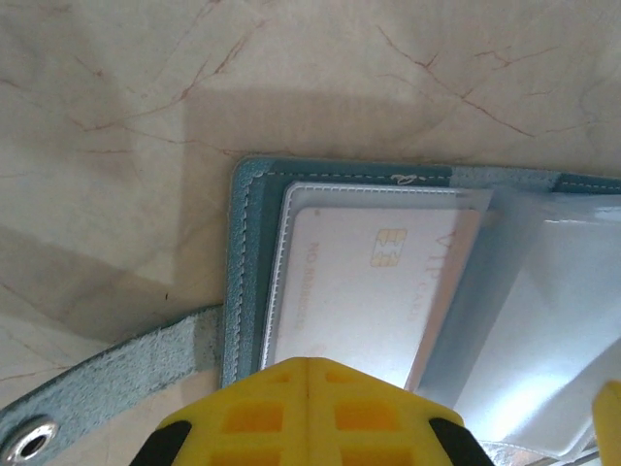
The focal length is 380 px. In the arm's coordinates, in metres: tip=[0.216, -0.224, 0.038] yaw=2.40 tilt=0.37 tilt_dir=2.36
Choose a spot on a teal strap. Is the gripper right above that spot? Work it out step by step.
Teal strap: pixel (108, 373)
Spot straight below the gripper: (287, 337)
Gap right in the image ≈ -0.046 m
Gap up in the image ≈ -0.002 m
Image right, in the arm's axes = (cos(yaw), sin(yaw)) = (cos(2.40), sin(2.40)) = (-0.737, 0.675)
Image up, in the arm's axes = (-sin(yaw), cos(yaw)) = (-0.675, -0.737)
Move = gap right × image right + gap up × image up = -0.046 × (-0.737, 0.675) + (-0.002) × (-0.675, -0.737) = (0.035, -0.030) m
Goal = tip + move = (0.216, -0.224) + (0.035, -0.030) = (0.251, -0.254) m
Distance to move = √(0.035² + (-0.030)²) = 0.046 m
Lined up (within 0.02 m)? 0.046 ≥ 0.02, so no
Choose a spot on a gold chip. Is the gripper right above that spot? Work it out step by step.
Gold chip: pixel (388, 248)
Spot straight below the gripper: (287, 337)
Gap right in the image ≈ 0.028 m
Gap up in the image ≈ 0.024 m
Image right, in the arm's axes = (cos(yaw), sin(yaw)) = (cos(2.40), sin(2.40)) = (-0.737, 0.675)
Image up, in the arm's axes = (-sin(yaw), cos(yaw)) = (-0.675, -0.737)
Move = gap right × image right + gap up × image up = 0.028 × (-0.737, 0.675) + 0.024 × (-0.675, -0.737) = (-0.037, 0.001) m
Goal = tip + move = (0.216, -0.224) + (-0.037, 0.001) = (0.179, -0.223) m
Distance to move = √((-0.037)² + 0.001²) = 0.037 m
Lined up (within 0.02 m)? 0.037 ≥ 0.02, so no
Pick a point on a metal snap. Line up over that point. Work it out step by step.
Metal snap: pixel (29, 446)
Spot straight below the gripper: (287, 337)
Gap right in the image ≈ -0.066 m
Gap up in the image ≈ -0.015 m
Image right, in the arm's axes = (cos(yaw), sin(yaw)) = (cos(2.40), sin(2.40)) = (-0.737, 0.675)
Image up, in the arm's axes = (-sin(yaw), cos(yaw)) = (-0.675, -0.737)
Move = gap right × image right + gap up × image up = -0.066 × (-0.737, 0.675) + (-0.015) × (-0.675, -0.737) = (0.059, -0.033) m
Goal = tip + move = (0.216, -0.224) + (0.059, -0.033) = (0.275, -0.257) m
Distance to move = √(0.059² + (-0.033)²) = 0.068 m
Lined up before the move (within 0.02 m)? 0.068 ≥ 0.02, so no
